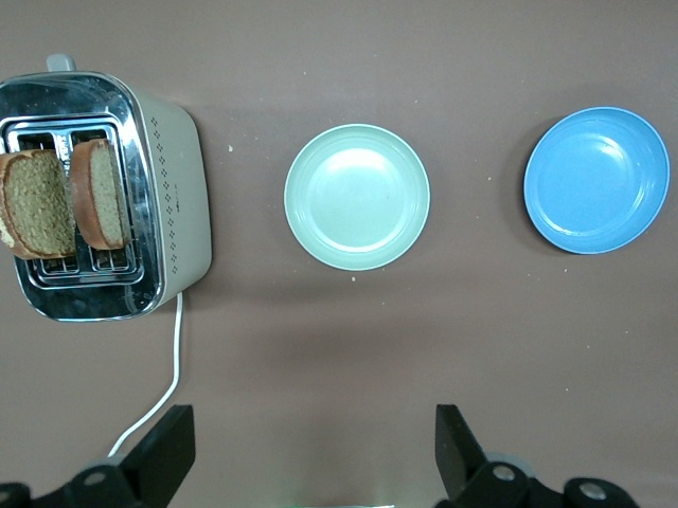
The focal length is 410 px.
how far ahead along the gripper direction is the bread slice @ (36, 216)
The bread slice @ (36, 216) lies ahead of the gripper tips, along the gripper axis, by 23.6 centimetres.
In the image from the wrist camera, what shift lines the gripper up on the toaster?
To point right at the toaster, I need to shift 25.9 centimetres left and 18.5 centimetres up.
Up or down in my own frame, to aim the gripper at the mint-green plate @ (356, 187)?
For pointing at the mint-green plate @ (356, 187), the required vertical shift in the gripper's own frame is up.
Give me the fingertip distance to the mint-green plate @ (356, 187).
From the fingertips, the distance to the mint-green plate comes to 44.3 centimetres.
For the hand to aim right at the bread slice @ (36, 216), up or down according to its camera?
In my own camera frame, to point at the bread slice @ (36, 216) I have to go up.
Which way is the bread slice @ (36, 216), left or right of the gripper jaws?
To bring the tool in line with the bread slice @ (36, 216), nudge it left.
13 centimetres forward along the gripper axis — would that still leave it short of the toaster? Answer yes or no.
Yes.
